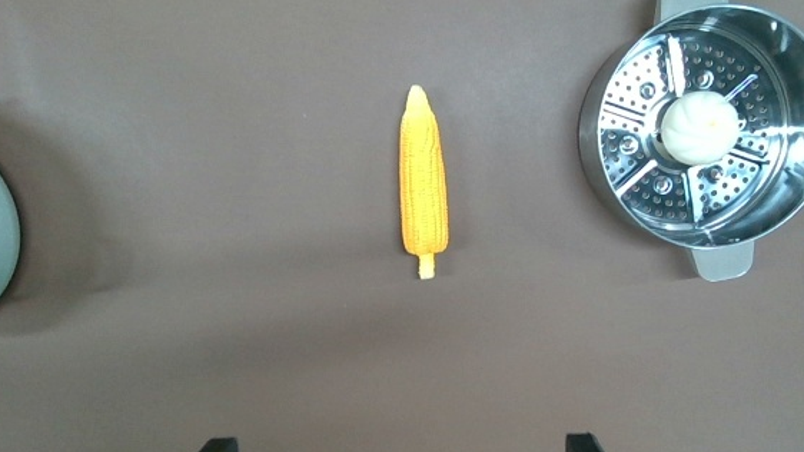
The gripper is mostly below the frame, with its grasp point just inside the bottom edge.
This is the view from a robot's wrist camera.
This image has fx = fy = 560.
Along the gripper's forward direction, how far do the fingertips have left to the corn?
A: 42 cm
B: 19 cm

A

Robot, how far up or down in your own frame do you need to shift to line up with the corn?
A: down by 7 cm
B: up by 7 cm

B

